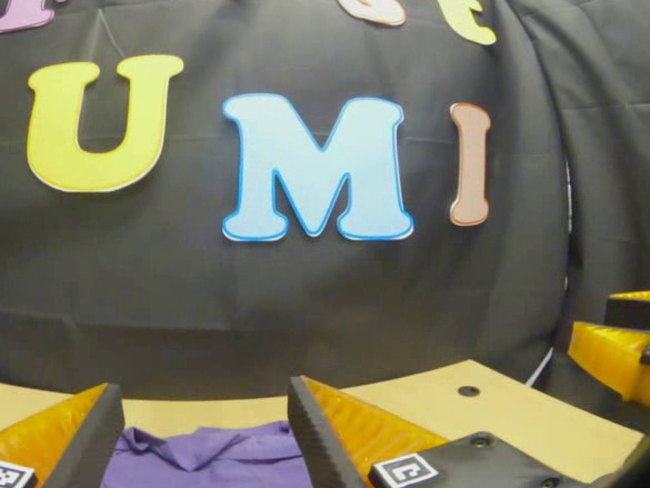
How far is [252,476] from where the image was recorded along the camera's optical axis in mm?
419

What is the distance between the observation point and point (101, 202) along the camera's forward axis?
0.57 meters

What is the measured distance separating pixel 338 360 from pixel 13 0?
1.39m

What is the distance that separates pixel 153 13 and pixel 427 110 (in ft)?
2.26

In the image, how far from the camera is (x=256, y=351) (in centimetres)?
67.5

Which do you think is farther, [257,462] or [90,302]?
[90,302]

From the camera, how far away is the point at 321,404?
12.5 cm

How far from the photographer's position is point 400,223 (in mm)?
721

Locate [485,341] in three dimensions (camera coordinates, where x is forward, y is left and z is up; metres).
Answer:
(0.911, -0.478, -0.305)

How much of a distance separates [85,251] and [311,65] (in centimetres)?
64.9

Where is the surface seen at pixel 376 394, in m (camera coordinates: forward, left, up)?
(0.743, -0.140, -0.377)

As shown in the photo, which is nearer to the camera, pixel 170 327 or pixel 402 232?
pixel 170 327

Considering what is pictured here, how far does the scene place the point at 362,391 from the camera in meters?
0.75

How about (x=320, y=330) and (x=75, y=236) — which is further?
(x=320, y=330)

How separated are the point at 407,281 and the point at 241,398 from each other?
448 millimetres

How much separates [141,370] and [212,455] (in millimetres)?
270

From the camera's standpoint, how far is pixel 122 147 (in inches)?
23.13

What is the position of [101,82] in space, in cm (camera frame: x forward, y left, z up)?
(57.6, 45.1, 40.1)

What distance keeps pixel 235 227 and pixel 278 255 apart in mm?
101

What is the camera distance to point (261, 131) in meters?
0.64

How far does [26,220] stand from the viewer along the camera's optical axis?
1.713ft
